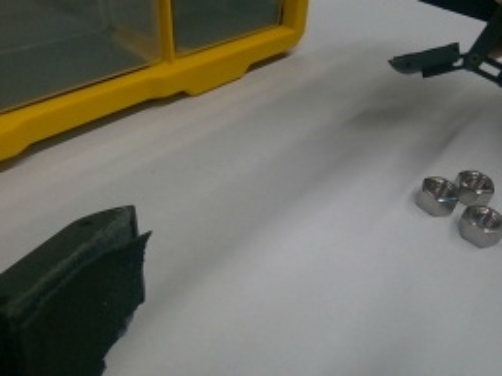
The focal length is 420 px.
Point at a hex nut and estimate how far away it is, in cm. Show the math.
Pixel: (475, 185)
Edge pixels: (458, 188), (493, 188)
Size in pixels = 493 - 458 = 35 px
Physical size ~ 2.1 cm
Distance from the camera = focal length * physical size / size in pixels = 420 * 2.1 / 35 = 25.2 cm
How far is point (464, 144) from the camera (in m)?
0.30
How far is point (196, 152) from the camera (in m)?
0.25
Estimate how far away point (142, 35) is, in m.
0.26
